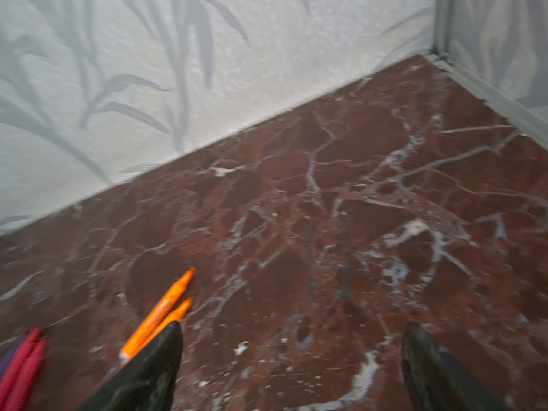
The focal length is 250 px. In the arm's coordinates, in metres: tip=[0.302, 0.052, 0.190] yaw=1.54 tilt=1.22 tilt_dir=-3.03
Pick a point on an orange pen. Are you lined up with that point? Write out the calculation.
Orange pen: at (180, 311)
Going straight down, the gripper lands at: (357, 387)
Gap right in the picture ≈ -0.209 m
Gap up in the picture ≈ 0.081 m
Picture right, in the arm's axes = (cos(yaw), sin(yaw)) = (cos(1.54), sin(1.54)) = (0.031, 1.000)
Picture up, in the arm's axes = (-sin(yaw), cos(yaw)) = (-1.000, 0.031)
Move = gap right * picture right + gap up * picture up = -0.209 * (0.031, 1.000) + 0.081 * (-1.000, 0.031) = (-0.087, -0.206) m
Goal = tip + move = (0.302, 0.052) + (-0.087, -0.206) = (0.215, -0.154) m
Distance to move = sqrt((-0.087)^2 + (-0.206)^2) = 0.224 m
Lined up (within 0.02 m)? 0.224 >= 0.02, so no
